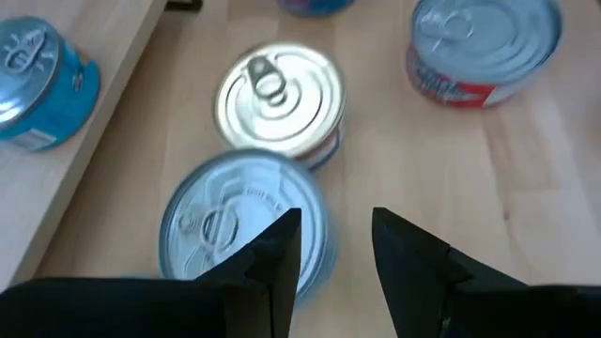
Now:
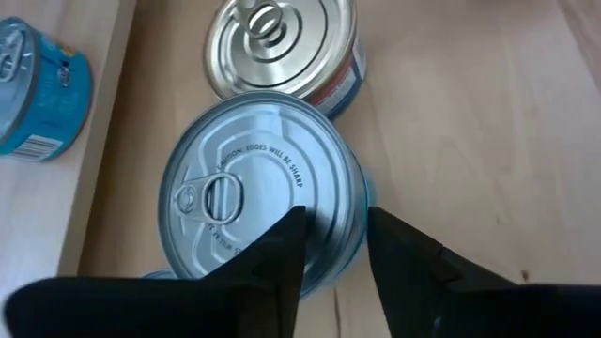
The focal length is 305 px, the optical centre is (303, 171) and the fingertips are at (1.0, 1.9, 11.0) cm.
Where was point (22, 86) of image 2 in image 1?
[34, 83]
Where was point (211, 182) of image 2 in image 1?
[212, 213]
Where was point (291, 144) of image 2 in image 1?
[283, 195]
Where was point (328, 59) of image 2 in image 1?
[318, 129]
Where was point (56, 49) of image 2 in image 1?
[75, 56]
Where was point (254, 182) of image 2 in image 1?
[249, 220]
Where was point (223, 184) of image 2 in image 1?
[221, 216]
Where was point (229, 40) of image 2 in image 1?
[237, 94]
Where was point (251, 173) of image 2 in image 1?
[247, 212]
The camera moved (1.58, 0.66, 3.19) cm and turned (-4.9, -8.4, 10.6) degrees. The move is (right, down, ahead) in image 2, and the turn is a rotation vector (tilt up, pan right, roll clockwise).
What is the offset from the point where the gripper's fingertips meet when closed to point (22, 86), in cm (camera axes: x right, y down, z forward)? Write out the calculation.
In image 1: (34, 83)
Lens distortion: small
Without the rotation = (34, 83) rotated by (4.9, 8.4, -10.6) degrees = (88, 109)
Shift in x = 88 - 22 = 66 px
Pixels from centre = 88 - 303 = -215 px
Depth = (focal length * move right - pixels from centre * move ahead) / shift = (305 * 1.58 - (-215) * 3.19) / 66 = (481.9 - (-685.85)) / 66 = 1167.75 / 66 = 17.7 cm
Right of the camera: about -16.5 cm
Down from the camera: about -5.0 cm
From the fingertips = (right, down, depth) - fingertips = (-16.5, -5.0, 17.7) - (1.0, 1.9, 11.0) = (-17.5, -6.9, 6.7) cm
If I closed now, would that point be between the fingertips? no
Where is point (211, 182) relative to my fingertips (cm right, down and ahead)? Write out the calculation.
In image 1: (212, 213)
Lens distortion: small
Without the rotation = (212, 213) rotated by (4.9, 8.4, -10.6) degrees = (266, 197)
Shift in x = 266 - 211 = 55 px
Pixels from centre = 266 - 303 = -37 px
Depth = (focal length * move right - pixels from centre * move ahead) / shift = (305 * 1.58 - (-37) * 3.19) / 55 = (481.9 - (-118.03)) / 55 = 599.93 / 55 = 10.9 cm
Right of the camera = (x - centre x) * depth / focal length = (211 - 303) * 10.9 / 305 = -3.3 cm
Down from the camera = (y - centre y) * depth / focal length = (182 - 171) * 10.9 / 305 = 0.4 cm
From the fingertips = (right, down, depth) - fingertips = (-3.3, 0.4, 10.9) - (1.0, 1.9, 11.0) = (-4.3, -1.5, -0.1) cm
If I closed now, would that point be between the fingertips? maybe
